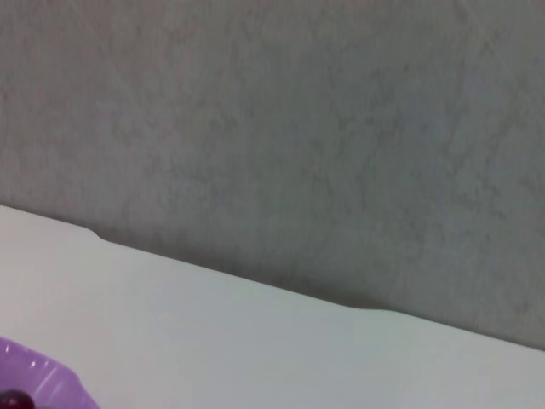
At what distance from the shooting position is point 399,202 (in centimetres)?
54.2

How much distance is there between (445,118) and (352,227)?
0.149m

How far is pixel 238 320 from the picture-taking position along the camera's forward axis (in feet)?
1.667

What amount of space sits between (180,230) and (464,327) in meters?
0.352

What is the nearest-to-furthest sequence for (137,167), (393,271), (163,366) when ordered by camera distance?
(163,366) < (393,271) < (137,167)

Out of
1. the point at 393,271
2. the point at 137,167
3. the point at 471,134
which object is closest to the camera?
the point at 471,134

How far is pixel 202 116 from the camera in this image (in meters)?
0.599

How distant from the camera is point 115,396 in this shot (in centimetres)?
36.6

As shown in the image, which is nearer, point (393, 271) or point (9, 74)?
point (393, 271)

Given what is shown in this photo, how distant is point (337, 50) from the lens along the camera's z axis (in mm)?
524

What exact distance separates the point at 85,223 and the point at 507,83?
547mm

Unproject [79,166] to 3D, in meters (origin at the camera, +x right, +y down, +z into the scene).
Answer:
(-0.262, -0.052, 0.686)

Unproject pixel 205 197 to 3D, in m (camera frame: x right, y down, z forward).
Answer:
(-0.088, -0.010, 0.626)

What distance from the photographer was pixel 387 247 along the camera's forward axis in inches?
22.11

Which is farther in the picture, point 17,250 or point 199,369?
point 17,250

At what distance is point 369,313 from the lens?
0.571 meters

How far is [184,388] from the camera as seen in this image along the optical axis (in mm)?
387

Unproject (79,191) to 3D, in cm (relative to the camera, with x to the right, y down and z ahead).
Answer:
(-26.7, -1.9, 69.8)

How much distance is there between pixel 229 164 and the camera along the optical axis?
23.69 inches

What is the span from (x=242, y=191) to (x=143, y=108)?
158mm

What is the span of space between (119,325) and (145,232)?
225 mm

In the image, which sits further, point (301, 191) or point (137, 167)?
point (137, 167)

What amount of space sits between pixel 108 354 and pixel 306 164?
0.279 m
